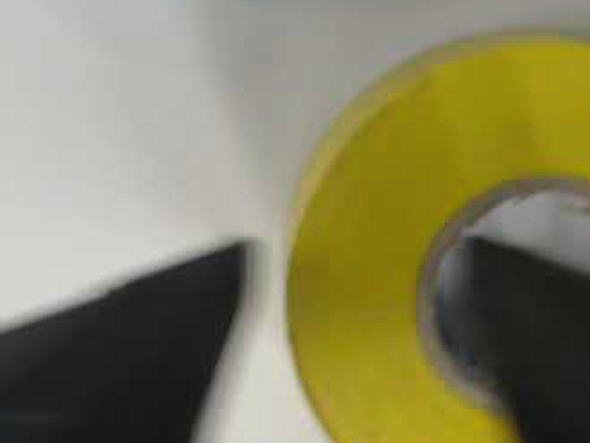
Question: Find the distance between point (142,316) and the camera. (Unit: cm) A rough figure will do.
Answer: 14cm

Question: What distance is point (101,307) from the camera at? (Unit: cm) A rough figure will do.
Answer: 13cm

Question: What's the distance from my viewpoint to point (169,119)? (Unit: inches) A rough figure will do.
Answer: 7in

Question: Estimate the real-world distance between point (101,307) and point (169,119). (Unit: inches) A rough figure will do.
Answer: 2in

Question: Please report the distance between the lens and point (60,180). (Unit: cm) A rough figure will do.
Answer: 18cm

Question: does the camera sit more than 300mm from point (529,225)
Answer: no

